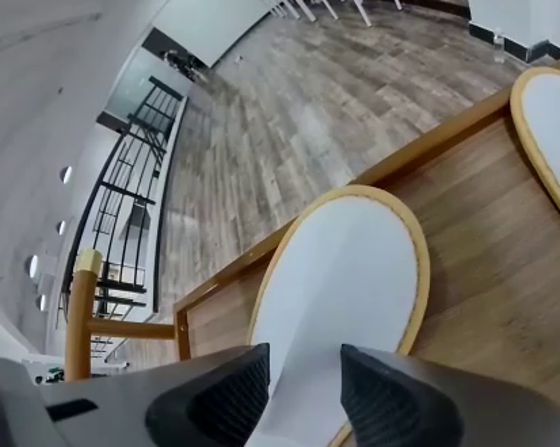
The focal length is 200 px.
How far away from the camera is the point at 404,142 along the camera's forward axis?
82.2cm

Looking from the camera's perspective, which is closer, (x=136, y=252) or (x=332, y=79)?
(x=332, y=79)

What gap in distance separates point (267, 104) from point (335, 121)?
3.043ft

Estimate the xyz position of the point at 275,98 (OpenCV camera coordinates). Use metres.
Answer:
(-0.054, -1.146, 1.761)

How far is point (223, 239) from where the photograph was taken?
1502 millimetres

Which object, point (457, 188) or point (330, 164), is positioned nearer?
point (457, 188)

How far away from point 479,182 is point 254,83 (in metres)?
2.794

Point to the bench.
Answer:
[507,260]

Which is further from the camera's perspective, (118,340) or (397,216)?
(118,340)

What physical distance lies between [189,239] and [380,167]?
6.644 feet

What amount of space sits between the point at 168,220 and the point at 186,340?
2.679m

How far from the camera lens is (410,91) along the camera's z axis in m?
0.885

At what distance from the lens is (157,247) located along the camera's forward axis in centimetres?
245.2

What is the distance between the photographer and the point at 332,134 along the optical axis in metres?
1.134

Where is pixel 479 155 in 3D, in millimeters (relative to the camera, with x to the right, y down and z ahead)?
(122, -47, 93)

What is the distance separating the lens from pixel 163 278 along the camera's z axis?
2.102 meters

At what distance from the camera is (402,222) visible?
0.320 feet

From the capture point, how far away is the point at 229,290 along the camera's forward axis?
0.647 feet
